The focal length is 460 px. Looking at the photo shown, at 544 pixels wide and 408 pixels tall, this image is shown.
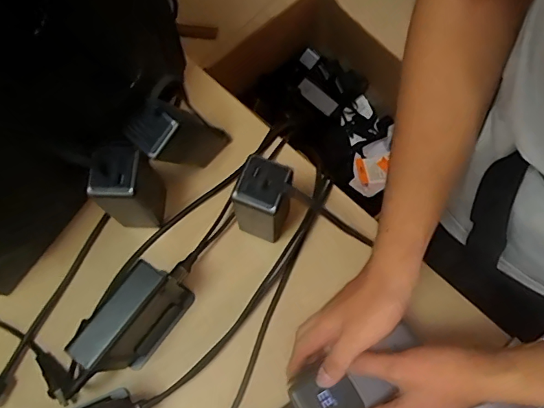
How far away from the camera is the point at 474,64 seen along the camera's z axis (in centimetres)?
33.9

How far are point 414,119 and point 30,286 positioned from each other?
46.7 centimetres

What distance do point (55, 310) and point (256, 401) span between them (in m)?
0.26

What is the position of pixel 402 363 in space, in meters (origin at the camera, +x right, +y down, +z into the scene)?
(0.108, 0.131, 0.382)

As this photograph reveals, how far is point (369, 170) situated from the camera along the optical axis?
1.30 m

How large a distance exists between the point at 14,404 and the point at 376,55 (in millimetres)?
1260

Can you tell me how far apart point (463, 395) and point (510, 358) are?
46 mm

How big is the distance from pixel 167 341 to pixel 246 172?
0.23 meters

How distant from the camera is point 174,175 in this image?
1.896 feet

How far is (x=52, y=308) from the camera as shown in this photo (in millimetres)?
540

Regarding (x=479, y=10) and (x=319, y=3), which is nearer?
(x=479, y=10)

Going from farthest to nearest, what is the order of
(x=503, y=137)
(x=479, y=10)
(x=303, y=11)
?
(x=303, y=11) > (x=503, y=137) > (x=479, y=10)

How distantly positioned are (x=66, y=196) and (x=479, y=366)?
44.5 centimetres

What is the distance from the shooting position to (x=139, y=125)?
1.568ft

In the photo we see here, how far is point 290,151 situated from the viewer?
605mm

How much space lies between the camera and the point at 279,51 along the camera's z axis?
1.33m

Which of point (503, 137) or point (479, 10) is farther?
point (503, 137)

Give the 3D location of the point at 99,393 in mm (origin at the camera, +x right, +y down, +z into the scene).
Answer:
(-191, 211, 514)

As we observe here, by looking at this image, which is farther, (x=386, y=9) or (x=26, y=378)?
(x=386, y=9)

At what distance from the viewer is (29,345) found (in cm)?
52.5

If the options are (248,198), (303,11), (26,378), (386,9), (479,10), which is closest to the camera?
(479,10)

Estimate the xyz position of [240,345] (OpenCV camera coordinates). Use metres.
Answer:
(-0.037, 0.163, 0.532)

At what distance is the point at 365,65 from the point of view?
54.51 inches
